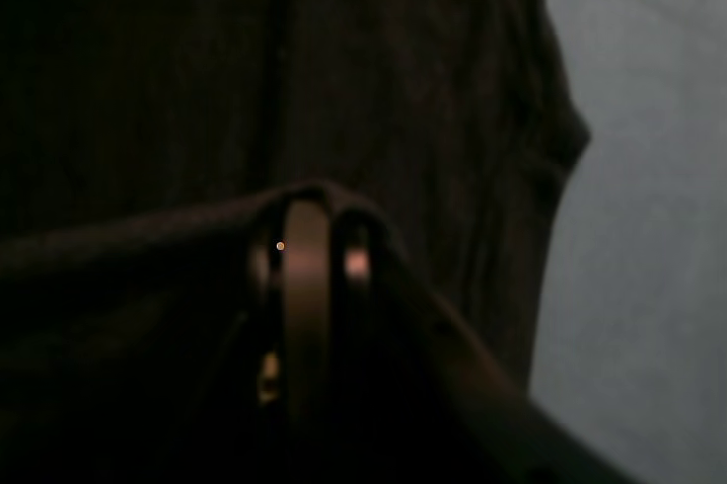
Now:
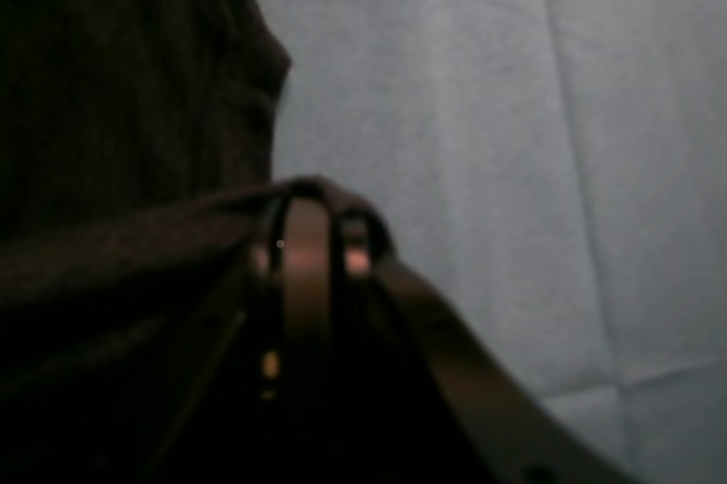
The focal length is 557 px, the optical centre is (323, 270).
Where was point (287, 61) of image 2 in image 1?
[586, 135]
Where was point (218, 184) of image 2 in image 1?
[499, 247]
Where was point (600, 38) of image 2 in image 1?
out of view
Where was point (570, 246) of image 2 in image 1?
out of view
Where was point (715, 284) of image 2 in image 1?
out of view
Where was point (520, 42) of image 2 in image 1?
out of view
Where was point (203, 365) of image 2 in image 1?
on the gripper
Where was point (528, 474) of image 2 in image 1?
on the gripper
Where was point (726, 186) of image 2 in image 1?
out of view
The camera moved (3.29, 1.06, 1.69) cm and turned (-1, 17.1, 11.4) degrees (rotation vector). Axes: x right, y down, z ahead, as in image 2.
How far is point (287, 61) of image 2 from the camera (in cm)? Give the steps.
In image 1: (586, 135)
Lens distortion: small
Without the rotation = (586, 135) rotated by (1, -17.1, -11.4) degrees = (375, 106)
Disparity in x = 375 − 287 = 88 px
Pixels from centre = 375 − 323 = 52 px
Depth = (focal length × move right − pixels from centre × move ahead) ÷ disparity = (557 × 3.29 − 52 × 1.69) ÷ 88 = (1832.53 − 87.88) ÷ 88 = 1744.65 ÷ 88 = 19.8 cm
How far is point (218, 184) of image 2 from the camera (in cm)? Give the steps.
In image 1: (499, 247)
Lens distortion: small
Without the rotation = (499, 247) rotated by (1, -17.1, -11.4) degrees = (320, 222)
Disparity in x = 320 − 218 = 102 px
Pixels from centre = 320 − 323 = -3 px
Depth = (focal length × move right − pixels from centre × move ahead) ÷ disparity = (557 × 3.29 − (-3) × 1.69) ÷ 102 = (1832.53 − (-5.07)) ÷ 102 = 1837.6 ÷ 102 = 18.0 cm
